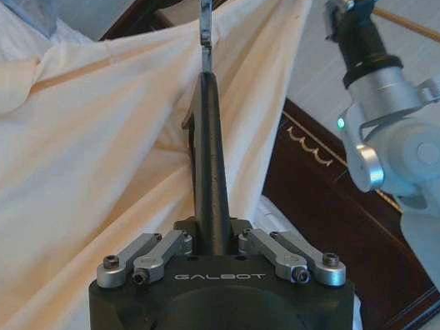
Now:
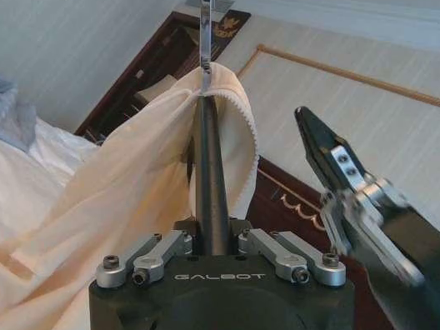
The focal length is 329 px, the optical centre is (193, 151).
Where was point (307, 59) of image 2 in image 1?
out of view
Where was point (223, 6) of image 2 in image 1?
out of view
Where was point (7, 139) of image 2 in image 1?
[31, 22]
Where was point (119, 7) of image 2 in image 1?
out of view
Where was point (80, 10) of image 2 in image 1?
out of view
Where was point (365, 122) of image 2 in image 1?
hidden
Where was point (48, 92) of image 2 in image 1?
[68, 2]
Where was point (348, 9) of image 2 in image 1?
out of view
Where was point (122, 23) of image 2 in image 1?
out of view
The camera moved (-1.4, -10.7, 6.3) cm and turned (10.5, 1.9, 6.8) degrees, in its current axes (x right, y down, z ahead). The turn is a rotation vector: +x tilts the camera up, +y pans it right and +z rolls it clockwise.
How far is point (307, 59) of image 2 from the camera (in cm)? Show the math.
Same point in image 1: out of view, so can't triangulate
Depth by eye ~ 237.1 cm
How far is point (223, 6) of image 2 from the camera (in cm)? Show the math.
Same point in image 1: out of view, so can't triangulate
Depth by eye ~ 320.2 cm
